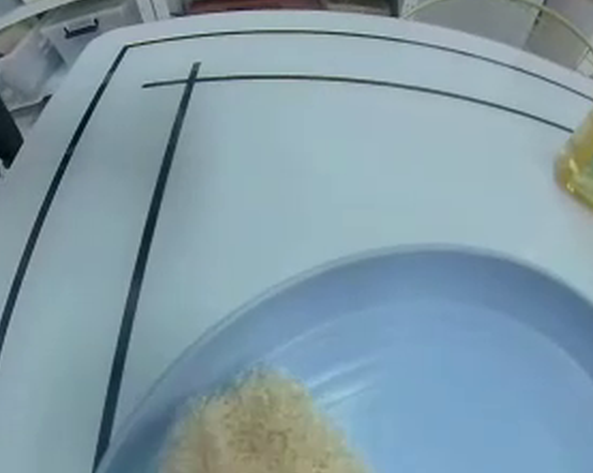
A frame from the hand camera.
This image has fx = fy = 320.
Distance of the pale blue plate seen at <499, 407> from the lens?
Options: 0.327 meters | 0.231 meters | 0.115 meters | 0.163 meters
0.115 meters
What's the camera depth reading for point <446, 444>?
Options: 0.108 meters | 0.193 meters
0.108 meters
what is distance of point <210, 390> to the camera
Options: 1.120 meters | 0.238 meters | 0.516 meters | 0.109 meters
0.109 meters
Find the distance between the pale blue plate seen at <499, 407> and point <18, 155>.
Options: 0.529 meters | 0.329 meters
0.329 meters
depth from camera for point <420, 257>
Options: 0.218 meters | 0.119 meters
0.119 meters
